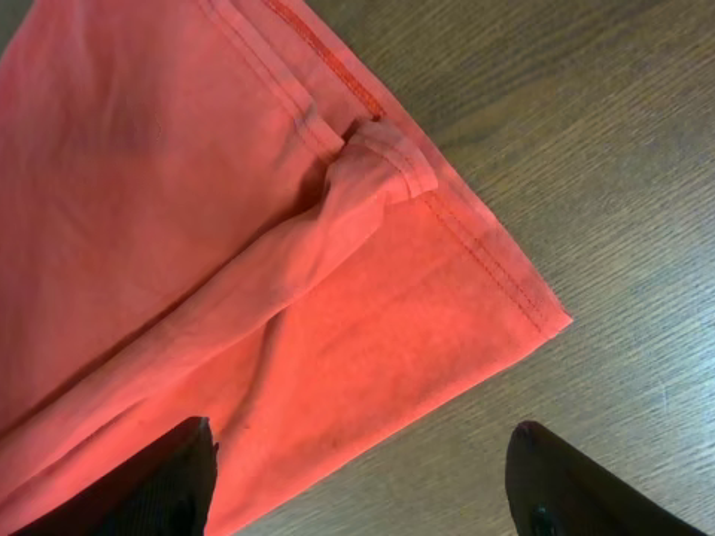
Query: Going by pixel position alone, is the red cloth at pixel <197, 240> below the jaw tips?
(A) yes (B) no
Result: (B)
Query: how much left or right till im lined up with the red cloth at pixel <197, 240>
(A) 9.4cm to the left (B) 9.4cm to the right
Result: (A)
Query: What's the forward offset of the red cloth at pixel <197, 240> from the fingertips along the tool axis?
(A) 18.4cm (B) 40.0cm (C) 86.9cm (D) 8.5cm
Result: (A)
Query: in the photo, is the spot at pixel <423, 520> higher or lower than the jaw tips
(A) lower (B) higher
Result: (A)
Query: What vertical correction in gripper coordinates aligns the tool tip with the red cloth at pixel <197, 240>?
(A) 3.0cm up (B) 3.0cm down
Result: (B)
